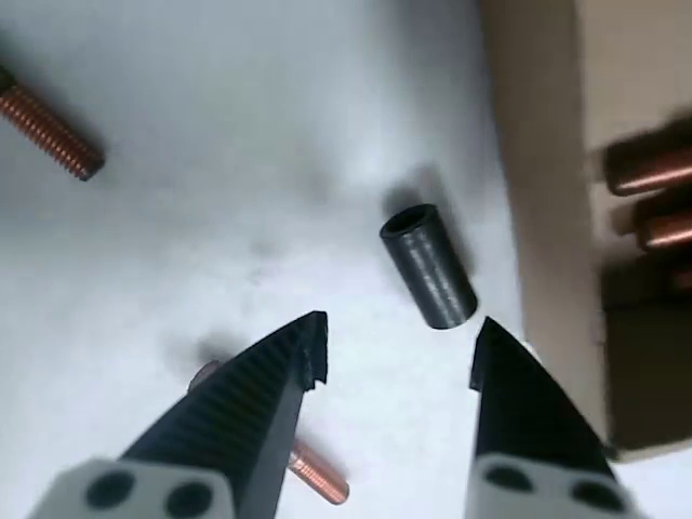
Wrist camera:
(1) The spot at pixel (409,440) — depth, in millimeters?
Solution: 173 mm
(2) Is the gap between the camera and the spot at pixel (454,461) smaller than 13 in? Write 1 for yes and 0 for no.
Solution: 1
